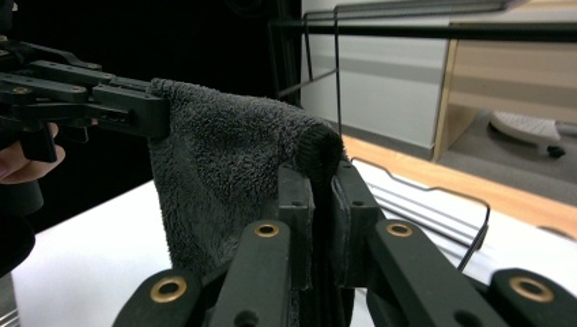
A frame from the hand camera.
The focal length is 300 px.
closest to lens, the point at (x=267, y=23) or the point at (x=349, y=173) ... The point at (x=349, y=173)
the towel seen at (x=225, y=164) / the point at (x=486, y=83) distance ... 1.462m
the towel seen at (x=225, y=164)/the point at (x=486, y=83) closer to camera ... The towel seen at (x=225, y=164)
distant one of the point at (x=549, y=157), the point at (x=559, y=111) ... The point at (x=549, y=157)
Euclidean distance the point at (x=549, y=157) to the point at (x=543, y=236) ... 1.495m
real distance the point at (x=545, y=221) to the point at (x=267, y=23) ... 1.521m
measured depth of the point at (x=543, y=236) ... 0.350m
